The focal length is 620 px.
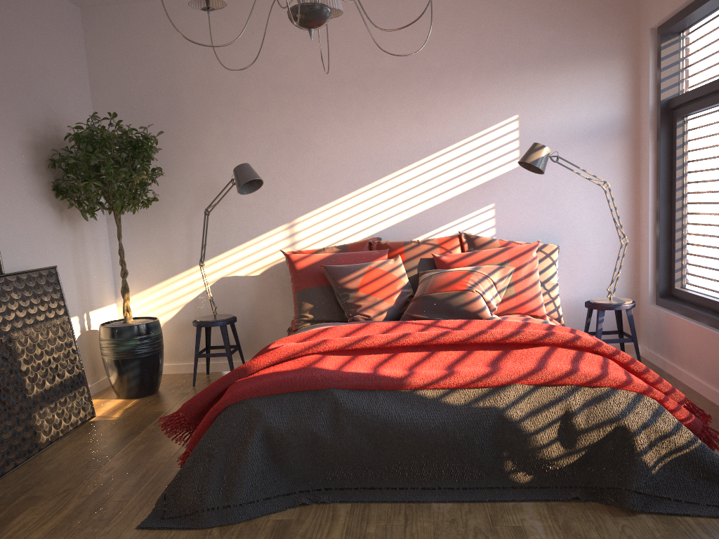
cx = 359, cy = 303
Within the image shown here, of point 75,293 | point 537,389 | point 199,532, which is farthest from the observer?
point 75,293

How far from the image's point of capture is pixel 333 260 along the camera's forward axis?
4.37m

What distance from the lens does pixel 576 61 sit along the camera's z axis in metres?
4.54

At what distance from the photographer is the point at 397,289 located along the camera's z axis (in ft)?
13.6

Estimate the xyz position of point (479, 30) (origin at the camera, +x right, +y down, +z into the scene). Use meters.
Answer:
(0.88, -2.01, 4.57)

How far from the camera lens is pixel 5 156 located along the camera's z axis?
380 centimetres

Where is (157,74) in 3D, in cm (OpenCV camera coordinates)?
(-156, -178, 481)

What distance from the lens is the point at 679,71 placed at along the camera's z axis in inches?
168

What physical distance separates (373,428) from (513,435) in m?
0.59

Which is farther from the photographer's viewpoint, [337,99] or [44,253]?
[337,99]

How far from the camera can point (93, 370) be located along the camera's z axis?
470cm

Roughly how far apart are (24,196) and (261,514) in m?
2.71

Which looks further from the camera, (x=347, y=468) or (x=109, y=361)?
(x=109, y=361)

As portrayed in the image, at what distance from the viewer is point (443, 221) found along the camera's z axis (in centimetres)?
480

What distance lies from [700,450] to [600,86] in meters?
3.03

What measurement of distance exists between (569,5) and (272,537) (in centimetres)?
414

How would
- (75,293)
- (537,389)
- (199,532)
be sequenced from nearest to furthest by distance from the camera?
(199,532)
(537,389)
(75,293)

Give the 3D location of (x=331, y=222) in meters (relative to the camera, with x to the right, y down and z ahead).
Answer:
(-0.22, -0.64, 4.87)

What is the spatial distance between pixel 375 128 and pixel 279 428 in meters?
2.83

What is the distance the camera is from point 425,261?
446 centimetres

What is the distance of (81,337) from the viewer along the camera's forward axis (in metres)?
4.56

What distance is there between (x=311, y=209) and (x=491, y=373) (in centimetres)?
258

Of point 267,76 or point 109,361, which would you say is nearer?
point 109,361
